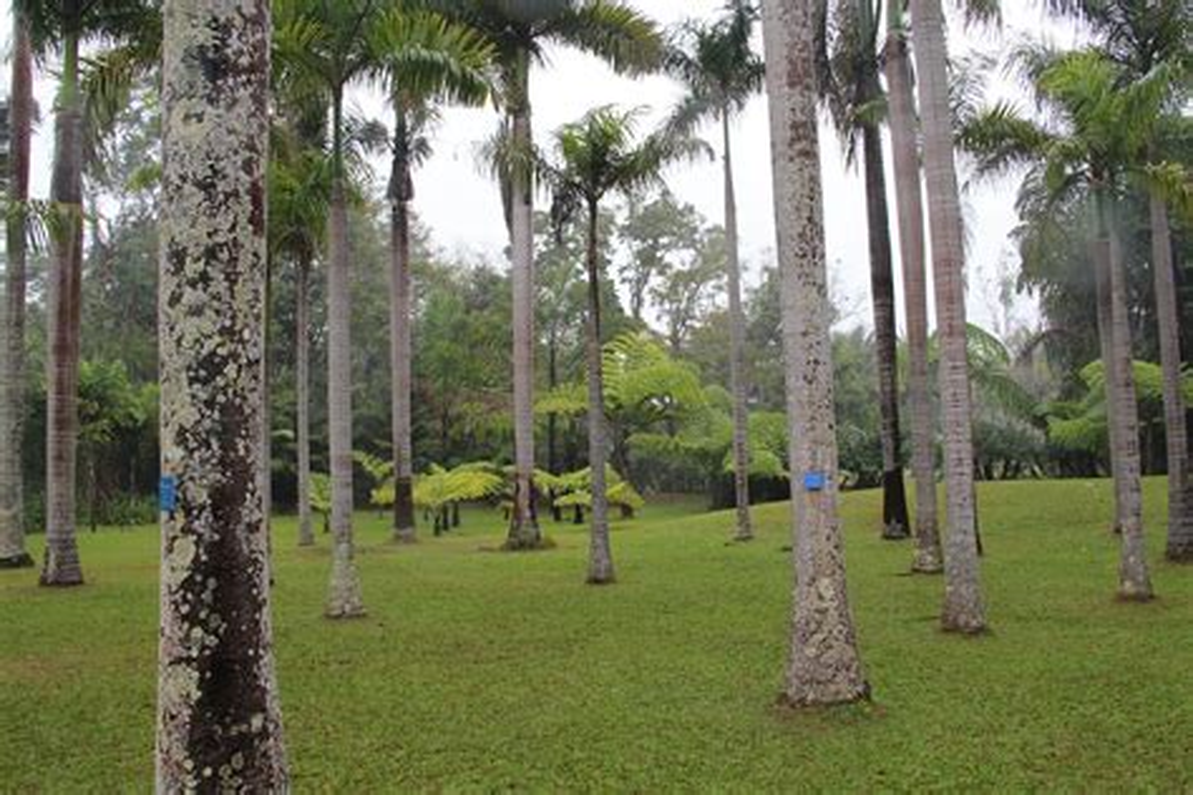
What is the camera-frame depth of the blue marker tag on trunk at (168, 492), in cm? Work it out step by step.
Edges: (168, 474), (168, 514)
Actual span across the line of sight ≈ 11.9 cm
Span in the image = 514 - 474 = 40 px
Focal length ≈ 1020 px
Depth = focal length · actual span / span in the image = 1020 · 11.9 / 40 = 303.4 cm
